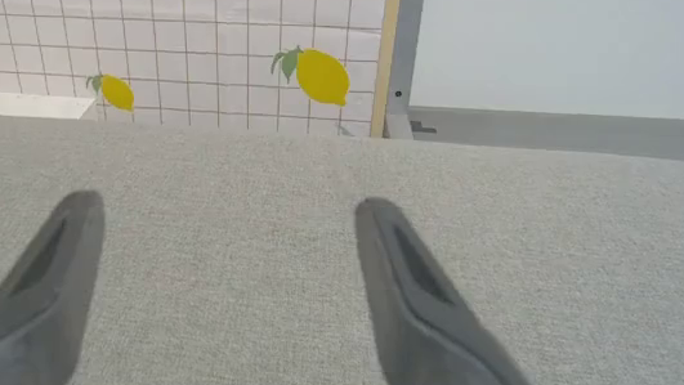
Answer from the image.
Estimate the true distance between the spot at 57,93 and the spot at 644,308.
(A) 91.6 centimeters (B) 165.1 centimeters (C) 50.8 centimeters (D) 297.6 centimeters
A
What's the z-distance of the spot at 240,97 from the camera?
(A) 100.0 centimeters (B) 48.0 centimeters (C) 208.3 centimeters
A
Find the depth of the spot at 353,150.
(A) 81.8 centimeters (B) 47.8 centimeters
B
Let me know the depth of the spot at 530,120.
(A) 120.0 centimeters (B) 181.8 centimeters
A
From the camera, how far is the spot at 644,308?
(A) 67.3 centimeters (B) 35.9 centimeters (C) 126.0 centimeters
B
Depth to the spot at 577,129, please.
(A) 60.3 centimeters (B) 120.6 centimeters
B
I want to know how far the spot at 116,177 is from the camera.
(A) 172.3 centimeters (B) 84.0 centimeters (C) 41.0 centimeters (D) 353.3 centimeters
C
Checking: how far is the spot at 57,93 from my camera right now?
(A) 59.6 centimeters (B) 99.7 centimeters
B
